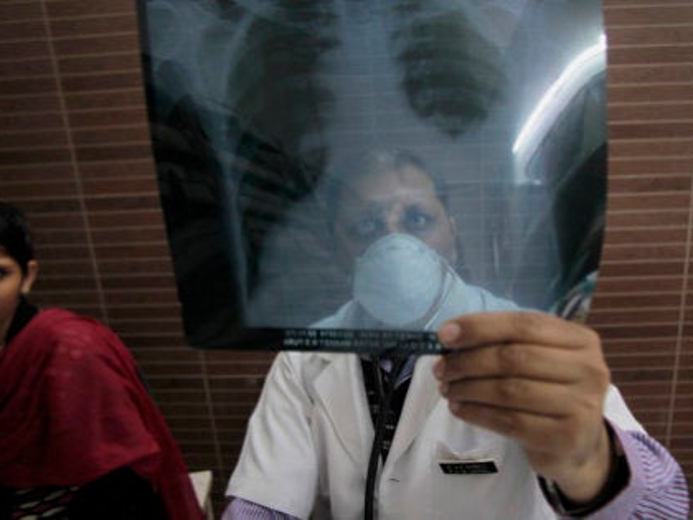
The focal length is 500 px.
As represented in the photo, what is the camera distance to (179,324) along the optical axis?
1.90 meters

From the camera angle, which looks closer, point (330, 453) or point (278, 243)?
point (278, 243)

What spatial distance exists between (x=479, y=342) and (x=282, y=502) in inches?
23.1

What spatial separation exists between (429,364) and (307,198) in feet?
1.60

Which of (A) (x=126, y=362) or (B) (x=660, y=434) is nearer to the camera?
(A) (x=126, y=362)

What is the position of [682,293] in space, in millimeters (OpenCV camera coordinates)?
(1140, 112, 1576)

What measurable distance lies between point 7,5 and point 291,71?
1.77m

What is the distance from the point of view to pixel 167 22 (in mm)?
450

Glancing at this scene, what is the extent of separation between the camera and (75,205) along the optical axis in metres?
1.84

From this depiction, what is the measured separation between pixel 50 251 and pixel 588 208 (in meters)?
1.93

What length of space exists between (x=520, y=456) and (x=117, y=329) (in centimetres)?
160

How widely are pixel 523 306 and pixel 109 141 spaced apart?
1.68 m

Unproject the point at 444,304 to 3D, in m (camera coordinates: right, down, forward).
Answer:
(0.09, 0.04, 0.44)

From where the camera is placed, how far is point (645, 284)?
5.20ft

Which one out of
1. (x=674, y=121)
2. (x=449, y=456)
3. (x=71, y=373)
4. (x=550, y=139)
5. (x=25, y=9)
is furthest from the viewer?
(x=25, y=9)

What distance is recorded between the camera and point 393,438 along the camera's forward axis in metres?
0.82

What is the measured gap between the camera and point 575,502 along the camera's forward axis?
56 centimetres

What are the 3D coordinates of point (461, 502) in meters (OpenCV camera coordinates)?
(0.19, 0.39, 0.79)

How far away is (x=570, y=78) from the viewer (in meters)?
0.39

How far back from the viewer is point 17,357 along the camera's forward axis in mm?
1145

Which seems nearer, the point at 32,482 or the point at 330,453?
the point at 330,453

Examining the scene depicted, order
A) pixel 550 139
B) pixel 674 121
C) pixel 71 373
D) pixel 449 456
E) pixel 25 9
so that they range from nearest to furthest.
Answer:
pixel 550 139 < pixel 449 456 < pixel 71 373 < pixel 674 121 < pixel 25 9

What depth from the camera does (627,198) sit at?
5.00ft
